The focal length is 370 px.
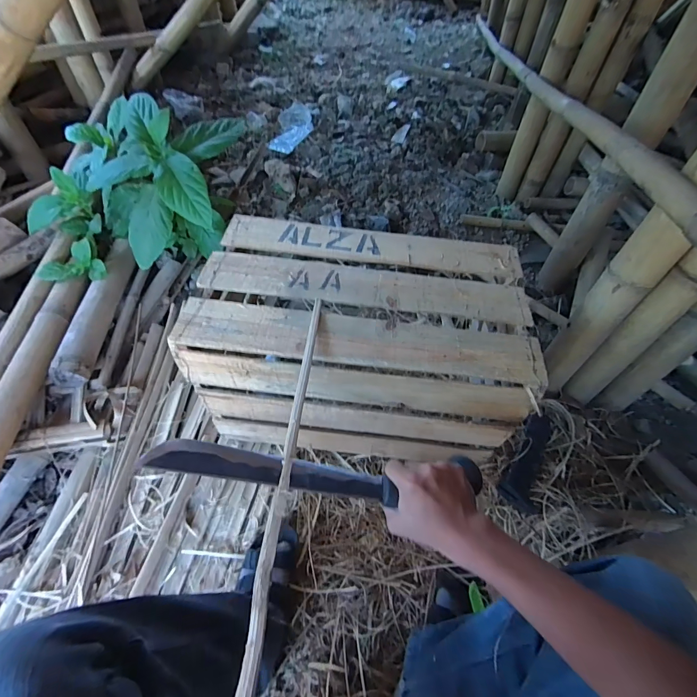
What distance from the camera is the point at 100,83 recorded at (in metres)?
1.418

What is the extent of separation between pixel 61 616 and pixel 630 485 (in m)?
0.974

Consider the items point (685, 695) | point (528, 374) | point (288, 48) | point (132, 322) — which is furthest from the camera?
point (288, 48)

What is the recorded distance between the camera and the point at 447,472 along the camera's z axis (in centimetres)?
40.9

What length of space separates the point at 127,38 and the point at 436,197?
51.13 inches

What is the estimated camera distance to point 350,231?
75.7 cm

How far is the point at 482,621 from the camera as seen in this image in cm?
53.9

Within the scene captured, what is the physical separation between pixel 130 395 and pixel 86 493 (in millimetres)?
218

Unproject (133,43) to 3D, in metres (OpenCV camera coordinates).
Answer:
(-0.805, -1.143, 1.371)

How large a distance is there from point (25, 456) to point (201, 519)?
415 mm

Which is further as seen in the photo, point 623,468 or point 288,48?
point 288,48

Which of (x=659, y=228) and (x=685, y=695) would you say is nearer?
(x=685, y=695)

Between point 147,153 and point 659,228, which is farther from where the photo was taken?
point 147,153

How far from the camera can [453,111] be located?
1892 millimetres

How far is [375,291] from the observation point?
0.646 metres

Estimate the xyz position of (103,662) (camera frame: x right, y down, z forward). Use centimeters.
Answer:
(-22.7, 29.1, 33.9)

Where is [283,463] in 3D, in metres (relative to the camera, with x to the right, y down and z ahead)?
(-0.075, 0.133, 0.423)

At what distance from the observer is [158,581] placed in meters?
0.684

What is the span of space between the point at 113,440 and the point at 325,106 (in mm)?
1807

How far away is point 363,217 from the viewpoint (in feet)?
4.568

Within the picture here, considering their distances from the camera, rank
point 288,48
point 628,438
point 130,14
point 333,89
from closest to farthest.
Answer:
point 628,438 < point 130,14 < point 333,89 < point 288,48

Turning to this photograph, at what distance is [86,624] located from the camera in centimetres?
34.3

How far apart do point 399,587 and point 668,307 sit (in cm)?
72.1
